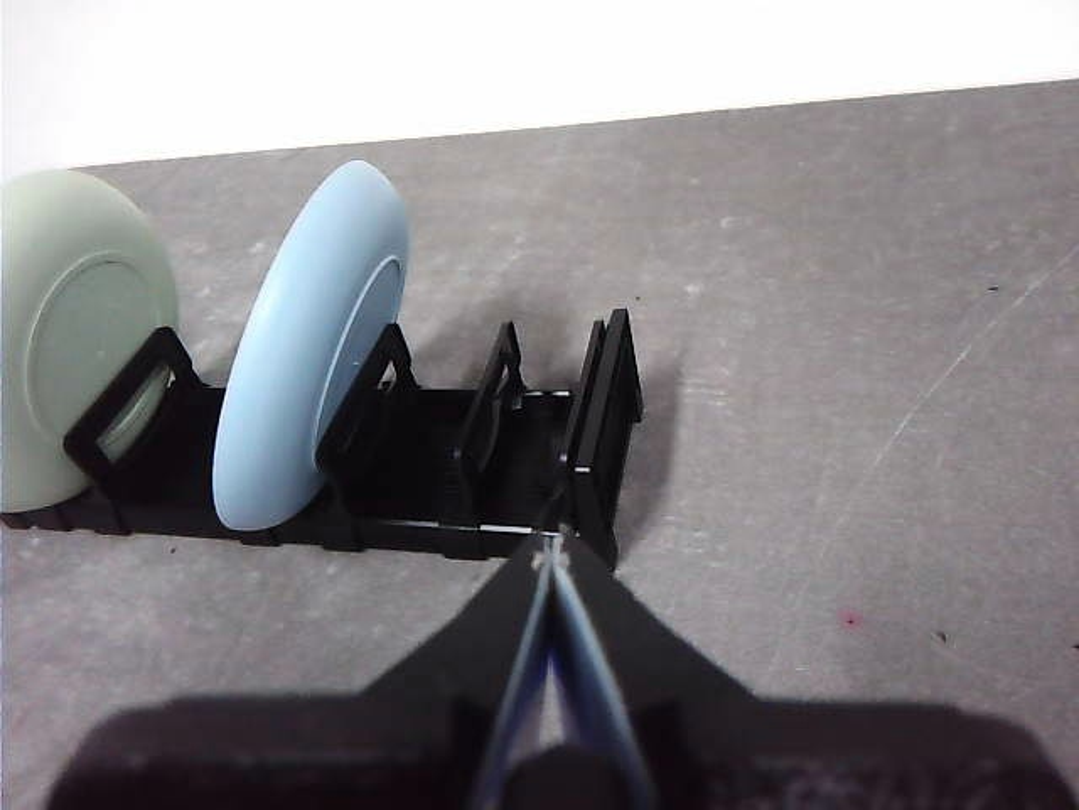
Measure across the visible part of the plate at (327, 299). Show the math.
True size ≈ 18.1 cm
Edges: (231, 527), (383, 176)
Size in pixels = √((383 - 231)² + (527 - 176)²) = 382 px
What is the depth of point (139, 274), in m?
0.457
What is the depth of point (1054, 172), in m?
0.555
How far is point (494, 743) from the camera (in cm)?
7.7
